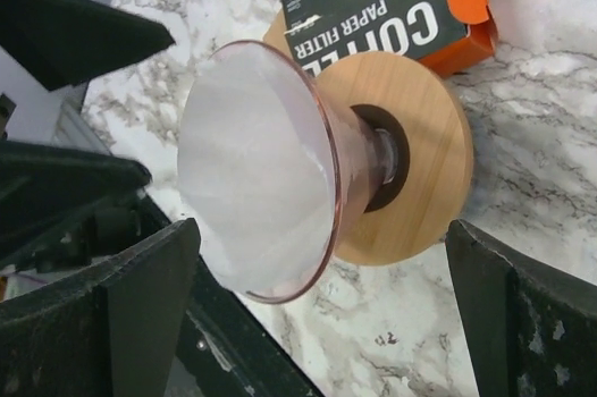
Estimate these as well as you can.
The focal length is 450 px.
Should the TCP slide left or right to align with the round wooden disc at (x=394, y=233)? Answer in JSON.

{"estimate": "right"}

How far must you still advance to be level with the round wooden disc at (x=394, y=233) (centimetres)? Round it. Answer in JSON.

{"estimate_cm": 5}

